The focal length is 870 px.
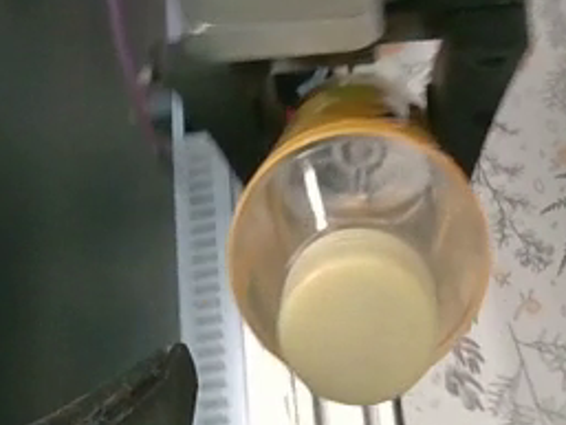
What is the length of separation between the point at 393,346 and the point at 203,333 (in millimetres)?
418

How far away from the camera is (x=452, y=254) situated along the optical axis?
19.1cm

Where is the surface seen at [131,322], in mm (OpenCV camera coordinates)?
(-97, 72, 580)

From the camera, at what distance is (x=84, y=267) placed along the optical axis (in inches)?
23.91

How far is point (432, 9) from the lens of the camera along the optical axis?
0.754ft

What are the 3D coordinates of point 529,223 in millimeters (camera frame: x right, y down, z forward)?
(158, 7, 541)

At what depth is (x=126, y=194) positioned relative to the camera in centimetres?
62.5

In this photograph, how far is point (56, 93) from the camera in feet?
2.229

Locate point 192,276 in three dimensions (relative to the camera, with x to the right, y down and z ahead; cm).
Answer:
(-5.8, 4.3, 58.4)

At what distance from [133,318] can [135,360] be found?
29mm

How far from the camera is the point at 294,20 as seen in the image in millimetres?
184

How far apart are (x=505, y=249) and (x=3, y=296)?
0.338m

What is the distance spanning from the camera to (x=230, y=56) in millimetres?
192

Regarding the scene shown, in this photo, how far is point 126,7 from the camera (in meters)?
0.701

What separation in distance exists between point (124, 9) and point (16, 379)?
11.57 inches

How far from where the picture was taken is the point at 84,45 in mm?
693
